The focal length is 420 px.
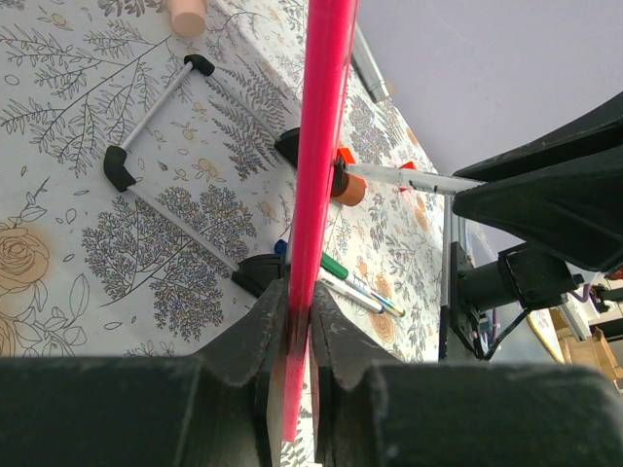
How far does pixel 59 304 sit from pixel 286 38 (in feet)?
1.367

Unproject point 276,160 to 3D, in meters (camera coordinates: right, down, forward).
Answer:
(-0.031, -0.064, 0.367)

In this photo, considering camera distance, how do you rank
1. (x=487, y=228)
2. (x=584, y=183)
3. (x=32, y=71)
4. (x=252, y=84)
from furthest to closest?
1. (x=487, y=228)
2. (x=252, y=84)
3. (x=32, y=71)
4. (x=584, y=183)

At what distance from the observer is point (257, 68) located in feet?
1.332

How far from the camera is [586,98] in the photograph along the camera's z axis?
728mm

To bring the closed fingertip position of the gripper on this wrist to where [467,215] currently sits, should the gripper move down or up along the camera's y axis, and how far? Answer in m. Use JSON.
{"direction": "up", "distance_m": 0.029}

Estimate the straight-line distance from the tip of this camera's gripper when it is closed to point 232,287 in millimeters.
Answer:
123

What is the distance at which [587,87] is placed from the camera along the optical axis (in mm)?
718

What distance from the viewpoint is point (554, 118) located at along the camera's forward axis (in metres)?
0.757

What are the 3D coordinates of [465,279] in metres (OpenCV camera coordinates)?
(0.218, 0.066, 0.596)

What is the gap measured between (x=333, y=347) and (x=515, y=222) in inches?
6.23

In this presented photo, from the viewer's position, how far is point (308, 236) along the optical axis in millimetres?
96

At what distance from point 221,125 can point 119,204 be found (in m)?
0.127

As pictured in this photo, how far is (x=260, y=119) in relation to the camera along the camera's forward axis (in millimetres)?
372

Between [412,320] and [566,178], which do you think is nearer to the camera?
[566,178]

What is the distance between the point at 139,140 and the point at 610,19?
75.7cm

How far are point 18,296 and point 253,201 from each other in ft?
0.573

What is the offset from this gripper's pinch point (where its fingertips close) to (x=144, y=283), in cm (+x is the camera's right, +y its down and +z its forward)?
(-8.1, 0.6, 6.5)

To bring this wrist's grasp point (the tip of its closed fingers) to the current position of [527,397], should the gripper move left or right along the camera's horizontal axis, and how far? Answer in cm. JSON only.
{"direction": "right", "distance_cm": 2.2}

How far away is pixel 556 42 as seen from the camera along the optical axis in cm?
69.3

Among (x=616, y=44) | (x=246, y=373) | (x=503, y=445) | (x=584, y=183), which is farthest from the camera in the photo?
(x=616, y=44)

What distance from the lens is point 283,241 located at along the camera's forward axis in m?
0.316

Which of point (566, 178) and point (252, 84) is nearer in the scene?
point (566, 178)

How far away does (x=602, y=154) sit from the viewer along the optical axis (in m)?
0.180

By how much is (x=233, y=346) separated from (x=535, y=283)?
1.756ft

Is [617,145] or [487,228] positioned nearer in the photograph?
[617,145]

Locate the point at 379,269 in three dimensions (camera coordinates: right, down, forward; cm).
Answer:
(7.0, 3.7, 44.0)
